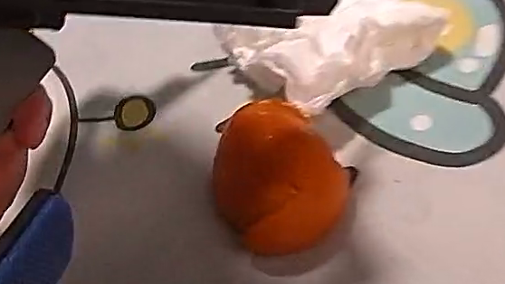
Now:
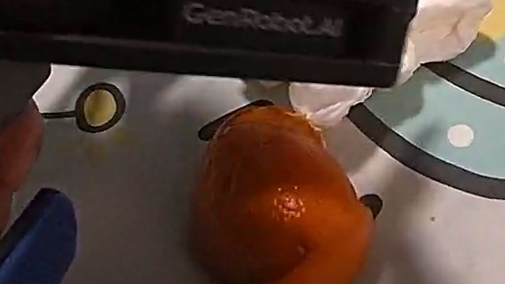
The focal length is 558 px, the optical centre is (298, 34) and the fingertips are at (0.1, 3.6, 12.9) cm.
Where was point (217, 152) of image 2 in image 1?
[228, 134]
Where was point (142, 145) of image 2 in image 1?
[169, 137]
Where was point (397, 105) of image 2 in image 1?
[371, 102]
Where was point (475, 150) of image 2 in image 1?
[432, 132]
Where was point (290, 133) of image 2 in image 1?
[284, 116]
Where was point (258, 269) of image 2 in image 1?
[255, 214]
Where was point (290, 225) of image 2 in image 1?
[283, 181]
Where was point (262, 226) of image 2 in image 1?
[261, 181]
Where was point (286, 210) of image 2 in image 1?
[280, 169]
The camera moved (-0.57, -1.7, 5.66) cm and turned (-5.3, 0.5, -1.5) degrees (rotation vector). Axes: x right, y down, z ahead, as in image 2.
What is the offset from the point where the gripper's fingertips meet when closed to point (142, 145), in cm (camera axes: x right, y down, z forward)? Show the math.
Same point in image 1: (169, 137)
Lens distortion: small
With the camera's turn undone = (169, 137) rotated by (5.3, -0.5, 1.5) degrees = (164, 81)
Shift in y = 81 - 145 = -64 px
Pixels from centre = 81 - 34 = 47 px
Depth = (focal length * move down - pixels from centre * move ahead) / shift = (558 * (-1.7) - 47 * 5.66) / (-64) = (-948.6 - 266.02) / (-64) = -1214.62 / (-64) = 19.0 cm
Right of the camera ≈ -5.6 cm
Down from the camera ≈ 4.0 cm
From the fingertips = (right, down, depth) - fingertips = (-5.6, 4.0, 19.0) - (0.1, 3.6, 12.9) = (-5.7, 0.4, 6.1) cm
Between the fingers? no
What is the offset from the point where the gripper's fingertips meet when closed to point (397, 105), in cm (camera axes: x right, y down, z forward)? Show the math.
Same point in image 1: (371, 102)
Lens distortion: small
With the camera's turn undone = (371, 102) rotated by (5.3, -0.5, 1.5) degrees = (364, 52)
Shift in y = 52 - 105 = -53 px
Pixels from centre = 52 - 34 = 18 px
Depth = (focal length * move down - pixels from centre * move ahead) / shift = (558 * (-1.7) - 18 * 5.66) / (-53) = (-948.6 - 101.88) / (-53) = -1050.48 / (-53) = 19.8 cm
Right of the camera = (x - centre x) * depth / focal length = (397 - 298) * 19.8 / 558 = 3.5 cm
Down from the camera = (y - centre y) * depth / focal length = (105 - 34) * 19.8 / 558 = 2.5 cm
From the fingertips = (right, down, depth) - fingertips = (3.5, 2.5, 19.8) - (0.1, 3.6, 12.9) = (3.4, -1.1, 6.9) cm
Between the fingers? no
